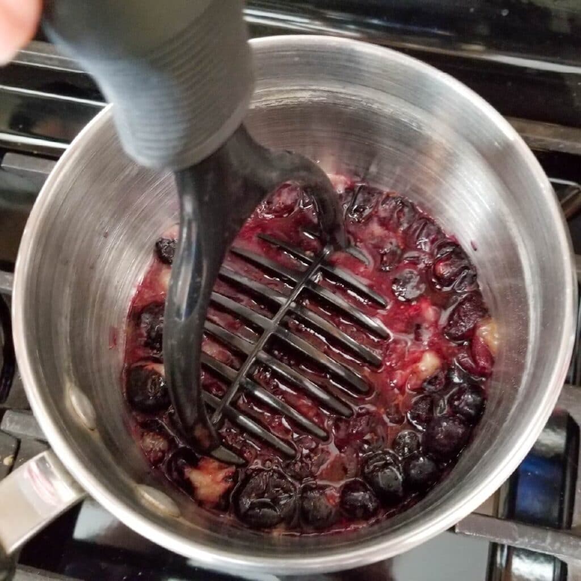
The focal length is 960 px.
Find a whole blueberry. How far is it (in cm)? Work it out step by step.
Position in the image: (266, 500)
Edges: (238, 515), (293, 485)
Span in the image = √((293 - 238)² + (515 - 485)²) = 63 px
True span ≈ 2.2 cm
Distance from the camera = focal length · true span / span in the image = 960 · 2.2 / 63 = 33.5 cm
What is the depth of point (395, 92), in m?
0.34
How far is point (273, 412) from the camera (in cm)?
35.4
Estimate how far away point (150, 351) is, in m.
0.37
